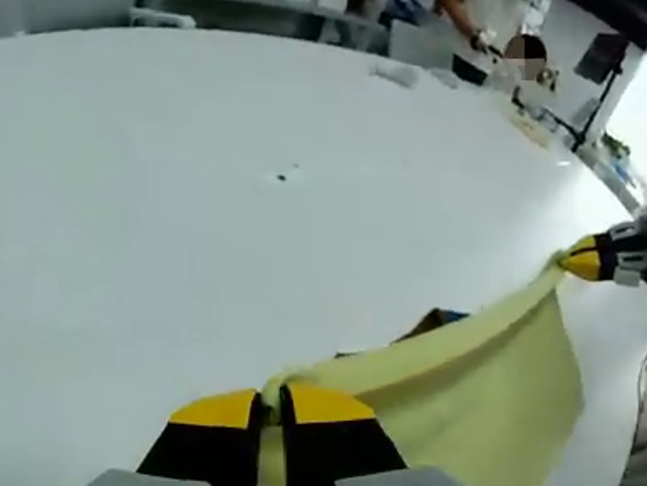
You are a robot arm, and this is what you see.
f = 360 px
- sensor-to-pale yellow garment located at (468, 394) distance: 234 mm
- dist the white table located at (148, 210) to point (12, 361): 182 mm
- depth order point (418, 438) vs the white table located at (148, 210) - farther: the white table located at (148, 210)
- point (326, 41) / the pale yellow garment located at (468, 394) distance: 3006 mm
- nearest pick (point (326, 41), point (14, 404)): point (14, 404)
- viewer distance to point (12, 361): 159 mm
